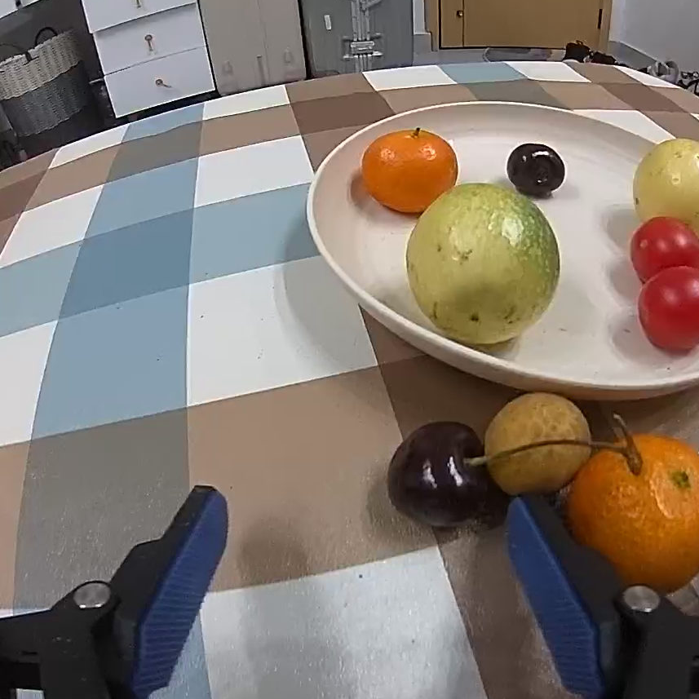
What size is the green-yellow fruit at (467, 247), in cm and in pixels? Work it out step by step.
Physical size ≈ 5.5 cm
Opposite edges: (429, 206), (536, 321)
Size in the image = sqrt((536 - 429)^2 + (321 - 206)^2) = 157 px
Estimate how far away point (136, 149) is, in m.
0.355
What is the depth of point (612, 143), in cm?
27.1
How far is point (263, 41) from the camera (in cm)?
148.7
